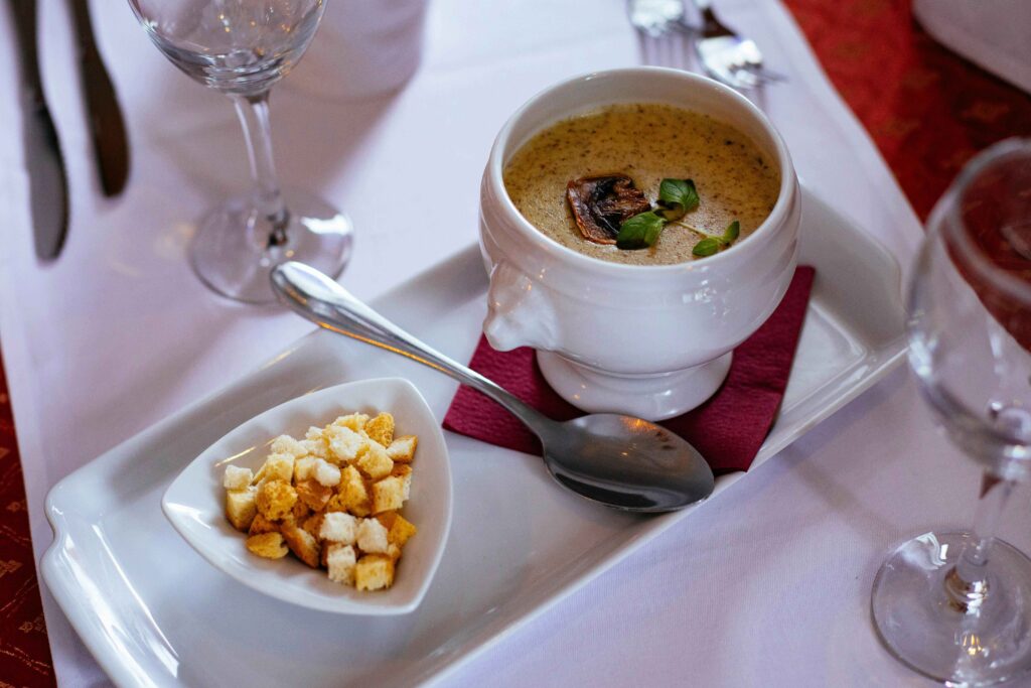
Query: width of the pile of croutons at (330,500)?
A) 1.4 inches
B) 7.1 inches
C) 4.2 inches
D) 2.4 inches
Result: D
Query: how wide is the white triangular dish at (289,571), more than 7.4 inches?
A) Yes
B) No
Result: B
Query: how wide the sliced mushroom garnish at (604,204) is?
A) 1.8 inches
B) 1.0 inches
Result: B
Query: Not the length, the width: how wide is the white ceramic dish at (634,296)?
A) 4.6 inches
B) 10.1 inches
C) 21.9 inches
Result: A
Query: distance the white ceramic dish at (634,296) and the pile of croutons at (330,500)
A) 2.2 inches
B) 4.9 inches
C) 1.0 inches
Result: B
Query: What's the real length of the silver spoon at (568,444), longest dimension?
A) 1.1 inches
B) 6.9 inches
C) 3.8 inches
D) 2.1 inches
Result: B
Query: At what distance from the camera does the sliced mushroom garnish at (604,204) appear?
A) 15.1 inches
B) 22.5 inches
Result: B
